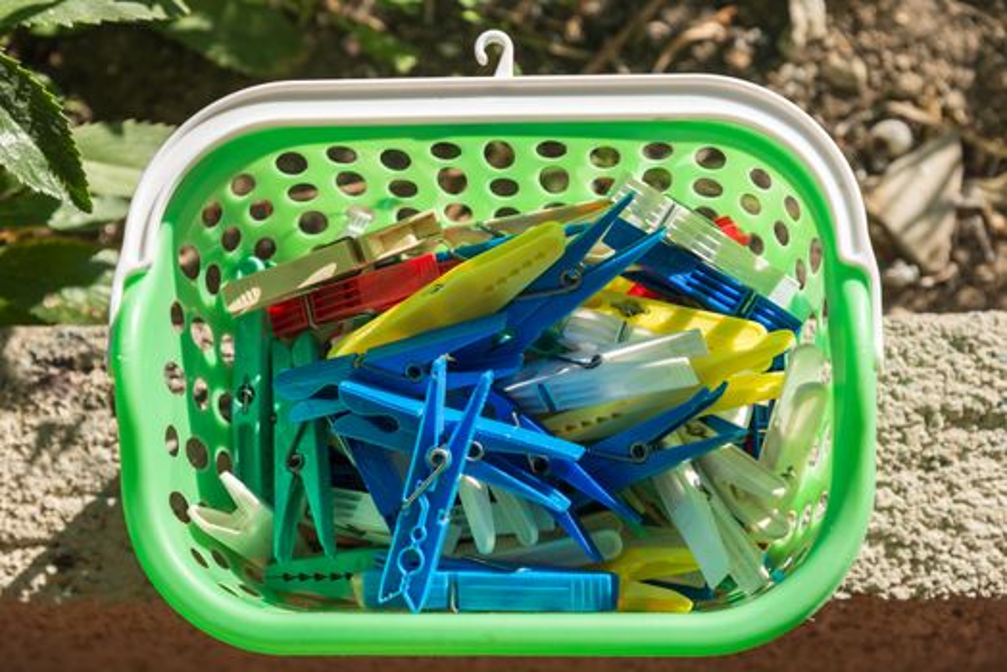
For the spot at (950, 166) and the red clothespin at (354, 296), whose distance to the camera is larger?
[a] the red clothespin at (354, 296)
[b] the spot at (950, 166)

[b]

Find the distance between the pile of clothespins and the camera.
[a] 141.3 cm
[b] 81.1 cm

[b]

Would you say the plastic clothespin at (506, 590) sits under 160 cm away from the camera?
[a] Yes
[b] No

[a]

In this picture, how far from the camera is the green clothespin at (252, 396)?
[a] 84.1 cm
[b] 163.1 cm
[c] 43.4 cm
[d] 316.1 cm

[a]

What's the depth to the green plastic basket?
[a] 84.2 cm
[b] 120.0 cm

[a]

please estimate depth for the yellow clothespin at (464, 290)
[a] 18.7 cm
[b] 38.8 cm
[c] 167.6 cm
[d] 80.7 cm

[d]

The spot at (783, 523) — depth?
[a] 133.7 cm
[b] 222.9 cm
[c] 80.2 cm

[c]

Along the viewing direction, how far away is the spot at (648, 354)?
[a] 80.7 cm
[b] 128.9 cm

[a]

